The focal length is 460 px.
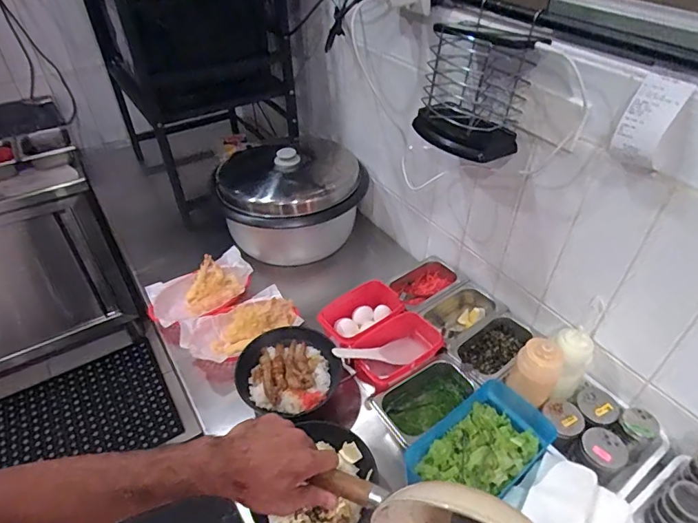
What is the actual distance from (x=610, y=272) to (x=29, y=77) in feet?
6.427

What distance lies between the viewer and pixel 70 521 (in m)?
0.414

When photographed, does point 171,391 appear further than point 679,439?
Yes

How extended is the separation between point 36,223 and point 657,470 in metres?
1.718

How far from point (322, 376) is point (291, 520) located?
24.3 cm

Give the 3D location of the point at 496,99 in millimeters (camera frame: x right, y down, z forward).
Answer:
(232, -255, 719)

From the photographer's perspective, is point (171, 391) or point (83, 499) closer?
point (83, 499)

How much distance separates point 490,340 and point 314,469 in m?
0.518

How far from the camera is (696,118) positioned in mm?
518

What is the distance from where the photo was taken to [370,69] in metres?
1.067

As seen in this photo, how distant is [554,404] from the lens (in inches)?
29.12

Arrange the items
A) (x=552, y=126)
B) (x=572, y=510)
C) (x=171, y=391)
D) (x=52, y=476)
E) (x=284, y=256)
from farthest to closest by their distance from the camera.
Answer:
(x=171, y=391)
(x=284, y=256)
(x=552, y=126)
(x=572, y=510)
(x=52, y=476)

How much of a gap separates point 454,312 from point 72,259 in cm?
137.7

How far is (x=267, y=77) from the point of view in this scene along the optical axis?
120.3 cm

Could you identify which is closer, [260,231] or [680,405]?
[680,405]

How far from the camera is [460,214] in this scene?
3.144 ft

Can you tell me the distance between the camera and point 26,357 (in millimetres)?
1781

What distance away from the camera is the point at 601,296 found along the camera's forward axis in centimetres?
73.0

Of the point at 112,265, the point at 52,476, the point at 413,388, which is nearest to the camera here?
the point at 52,476

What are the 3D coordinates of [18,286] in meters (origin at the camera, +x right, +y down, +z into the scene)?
(-1.185, 0.090, 1.635)

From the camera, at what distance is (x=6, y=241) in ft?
4.824

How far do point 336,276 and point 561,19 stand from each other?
0.710 metres

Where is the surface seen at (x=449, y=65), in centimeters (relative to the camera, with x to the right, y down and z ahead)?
(16.5, -32.4, 75.2)
